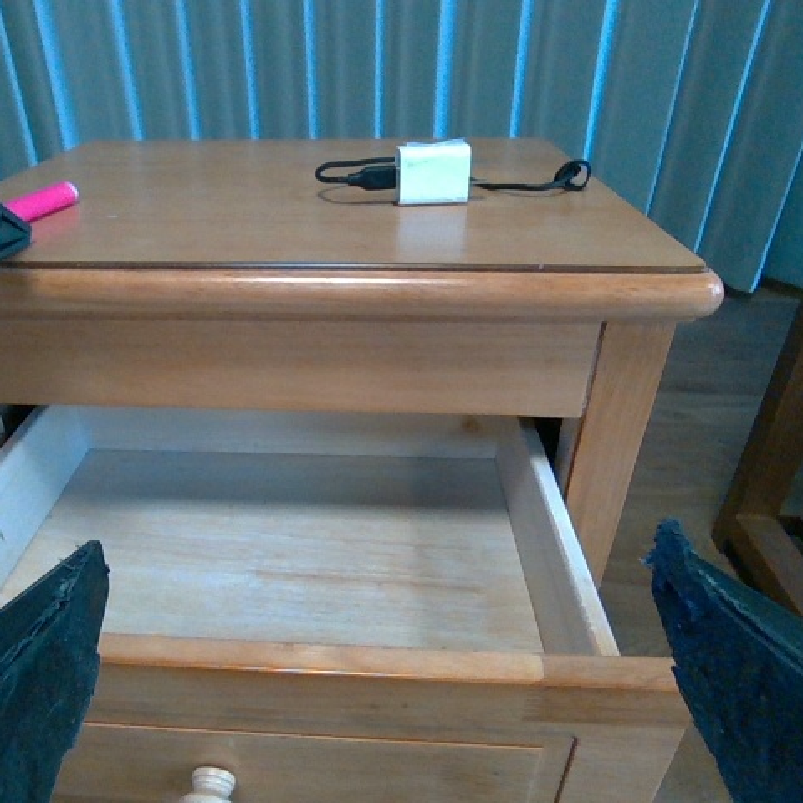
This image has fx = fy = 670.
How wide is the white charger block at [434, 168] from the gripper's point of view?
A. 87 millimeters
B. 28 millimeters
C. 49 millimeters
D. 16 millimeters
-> C
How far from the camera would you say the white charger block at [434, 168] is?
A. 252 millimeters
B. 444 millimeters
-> B
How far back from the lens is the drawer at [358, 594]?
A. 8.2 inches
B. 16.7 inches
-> B
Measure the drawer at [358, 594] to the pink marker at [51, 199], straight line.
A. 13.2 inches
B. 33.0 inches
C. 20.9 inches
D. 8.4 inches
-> A
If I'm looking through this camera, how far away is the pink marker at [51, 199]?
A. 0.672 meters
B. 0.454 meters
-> B
